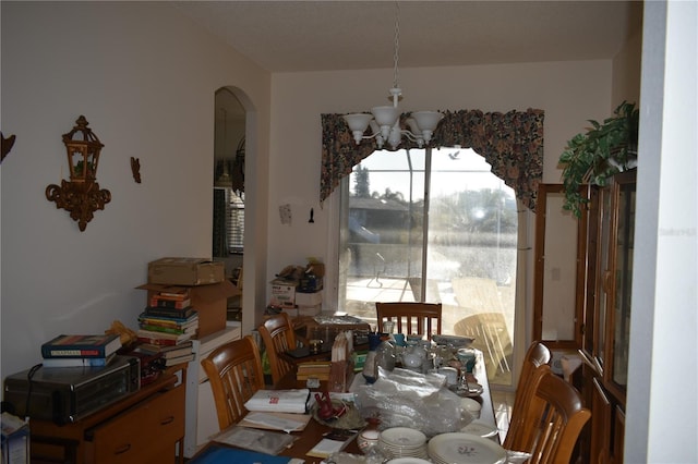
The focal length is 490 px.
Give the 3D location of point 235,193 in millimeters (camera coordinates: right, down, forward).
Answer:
(-1632, -554, 7082)

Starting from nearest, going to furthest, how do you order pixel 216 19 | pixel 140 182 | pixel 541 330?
1. pixel 140 182
2. pixel 216 19
3. pixel 541 330

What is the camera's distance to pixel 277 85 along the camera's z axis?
16.2 ft

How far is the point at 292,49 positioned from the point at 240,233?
3.61 meters

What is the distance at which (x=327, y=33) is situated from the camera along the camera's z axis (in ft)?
12.4

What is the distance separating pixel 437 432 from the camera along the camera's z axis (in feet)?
5.43

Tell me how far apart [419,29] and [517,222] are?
75.0 inches

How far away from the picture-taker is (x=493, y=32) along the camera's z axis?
365cm

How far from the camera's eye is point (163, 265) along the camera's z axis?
2973 mm

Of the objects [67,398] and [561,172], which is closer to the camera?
[67,398]

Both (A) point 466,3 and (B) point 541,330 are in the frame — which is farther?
(B) point 541,330

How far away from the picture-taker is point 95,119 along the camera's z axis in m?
2.62

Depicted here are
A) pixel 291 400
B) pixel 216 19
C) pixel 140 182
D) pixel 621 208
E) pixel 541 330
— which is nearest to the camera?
pixel 291 400

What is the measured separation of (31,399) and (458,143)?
3598 mm

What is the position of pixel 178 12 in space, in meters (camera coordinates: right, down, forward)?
(-1.15, -1.48, 3.33)

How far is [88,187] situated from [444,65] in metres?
3.23

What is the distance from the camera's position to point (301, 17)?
11.4 ft

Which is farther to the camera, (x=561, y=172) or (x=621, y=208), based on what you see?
(x=561, y=172)

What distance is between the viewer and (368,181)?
4.79m

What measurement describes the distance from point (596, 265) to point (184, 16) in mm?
3090

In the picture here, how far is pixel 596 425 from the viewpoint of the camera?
8.47 ft

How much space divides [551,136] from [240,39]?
276 centimetres

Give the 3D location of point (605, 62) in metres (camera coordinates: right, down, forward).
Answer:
(2.20, -1.45, 4.24)
